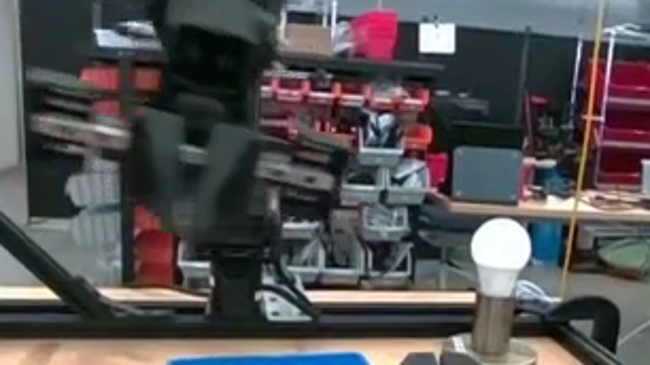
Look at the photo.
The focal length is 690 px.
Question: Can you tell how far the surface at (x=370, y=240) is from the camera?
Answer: 237.8 centimetres.

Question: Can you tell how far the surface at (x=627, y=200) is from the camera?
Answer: 262.9 centimetres.

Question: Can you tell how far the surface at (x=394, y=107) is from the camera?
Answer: 231.0 centimetres.

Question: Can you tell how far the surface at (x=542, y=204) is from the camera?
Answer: 232.3 centimetres.

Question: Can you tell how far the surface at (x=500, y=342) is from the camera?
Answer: 66.2 centimetres.

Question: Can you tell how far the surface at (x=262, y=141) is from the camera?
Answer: 38.9 centimetres.

